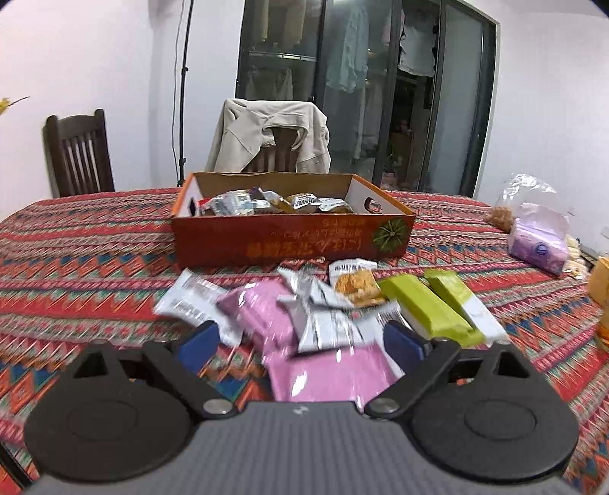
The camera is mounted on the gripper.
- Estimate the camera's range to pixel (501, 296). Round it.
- About 33 cm
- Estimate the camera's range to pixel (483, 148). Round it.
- About 226 cm
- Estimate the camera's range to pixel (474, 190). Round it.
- About 244 cm
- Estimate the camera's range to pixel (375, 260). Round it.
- About 39 cm
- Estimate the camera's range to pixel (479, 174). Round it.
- About 239 cm
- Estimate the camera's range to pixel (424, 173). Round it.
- About 233 cm
